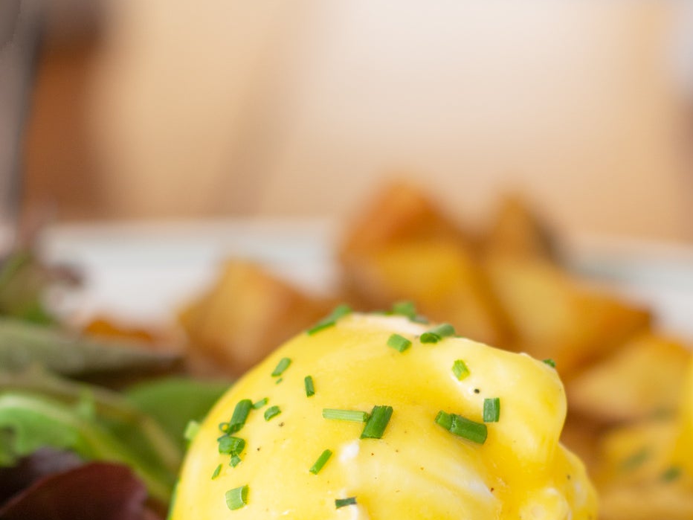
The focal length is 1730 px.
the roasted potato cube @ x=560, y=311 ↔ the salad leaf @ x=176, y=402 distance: 9.0 cm
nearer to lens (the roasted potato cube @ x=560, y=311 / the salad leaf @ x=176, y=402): the salad leaf
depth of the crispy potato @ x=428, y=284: 36.2 cm
